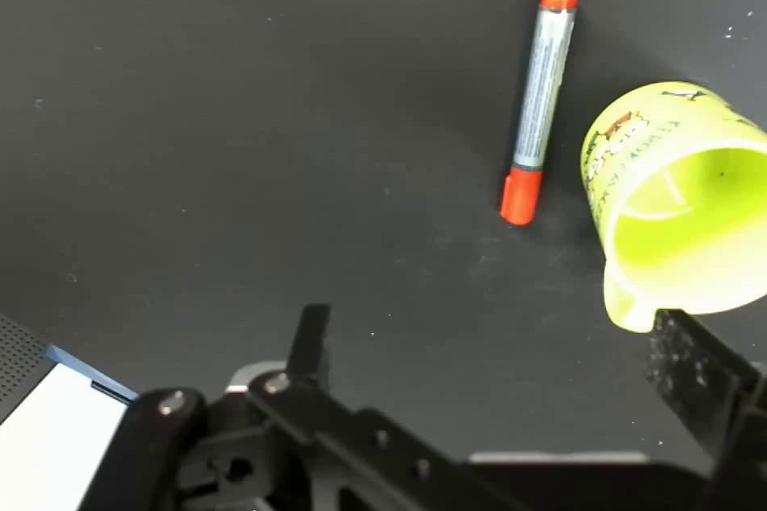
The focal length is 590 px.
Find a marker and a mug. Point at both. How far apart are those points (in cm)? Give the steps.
Marker: pixel (558, 7), depth: about 29.1 cm
Mug: pixel (704, 196), depth: about 33.2 cm
Difference across the image: about 13.0 cm
Depth difference = 33.2 - 29.1 = 4.1 cm
Distance = sqrt(difference across the image^2 + depth difference^2) = sqrt(13.0^2 + 4.1^2) = 13.6 cm
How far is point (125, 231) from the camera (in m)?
0.425
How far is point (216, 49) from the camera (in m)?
0.347
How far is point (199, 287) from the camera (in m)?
0.441
